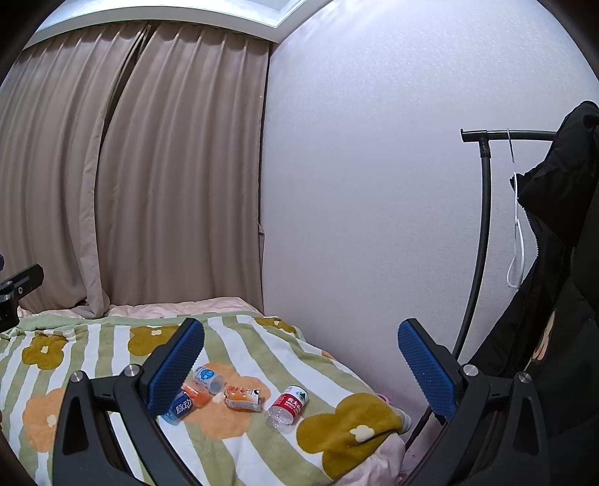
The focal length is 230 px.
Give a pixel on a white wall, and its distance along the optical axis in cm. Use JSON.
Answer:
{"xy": [374, 187], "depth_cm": 70.0}

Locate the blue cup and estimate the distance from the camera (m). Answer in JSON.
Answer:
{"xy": [180, 407], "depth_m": 0.398}

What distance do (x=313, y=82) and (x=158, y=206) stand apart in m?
1.040

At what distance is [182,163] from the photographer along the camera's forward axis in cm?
114.4

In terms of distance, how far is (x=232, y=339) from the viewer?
2.361ft

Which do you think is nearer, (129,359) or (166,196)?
(129,359)

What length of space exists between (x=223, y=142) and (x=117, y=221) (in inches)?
30.82

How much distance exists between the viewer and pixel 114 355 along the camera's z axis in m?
0.526

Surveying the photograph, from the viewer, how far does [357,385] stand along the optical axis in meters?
0.532

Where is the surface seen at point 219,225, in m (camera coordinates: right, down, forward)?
(-0.445, -0.149, 1.294)

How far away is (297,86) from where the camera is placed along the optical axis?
1.023 m

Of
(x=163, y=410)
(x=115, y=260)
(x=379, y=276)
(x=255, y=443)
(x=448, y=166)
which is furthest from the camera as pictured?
(x=115, y=260)

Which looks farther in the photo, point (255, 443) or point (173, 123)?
point (173, 123)

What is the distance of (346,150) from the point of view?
0.787 metres

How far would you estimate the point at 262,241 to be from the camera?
135.2cm

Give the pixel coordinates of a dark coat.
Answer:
(553, 279)

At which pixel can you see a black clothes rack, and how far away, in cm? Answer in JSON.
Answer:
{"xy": [484, 243], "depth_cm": 25.5}

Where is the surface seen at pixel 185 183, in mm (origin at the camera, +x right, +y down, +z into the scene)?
(-632, -389, 1167)

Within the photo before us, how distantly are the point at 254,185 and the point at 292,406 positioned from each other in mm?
1195

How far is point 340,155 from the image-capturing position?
818 millimetres

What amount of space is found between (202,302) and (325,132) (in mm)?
1003
